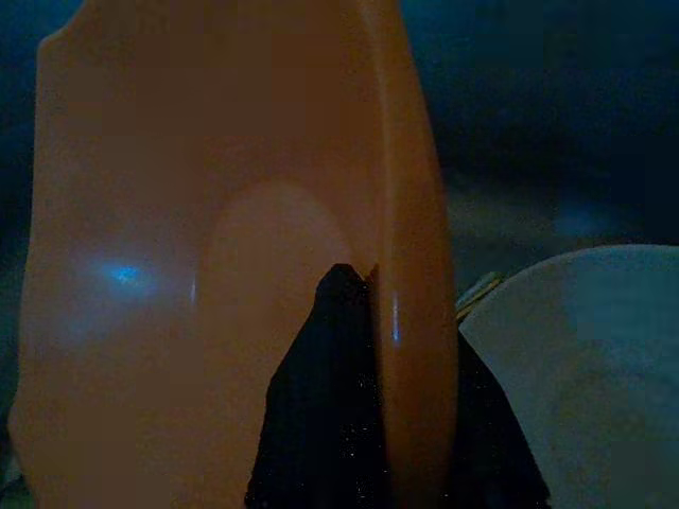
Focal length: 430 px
<question>What's the z-distance of pixel <392, 108> from the camera?
1) 4.2 in
2) 2.7 in
3) 6.7 in
4) 10.7 in</question>
<answer>2</answer>
<question>please estimate depth for pixel <282, 397>
1) 10.5 in
2) 2.5 in
3) 5.2 in
4) 21.3 in</question>
<answer>2</answer>
<question>Judging from the image, how far is pixel <589, 414> from pixel <392, 108>?
1) 2.0 in
2) 8.9 in
3) 4.3 in</question>
<answer>2</answer>
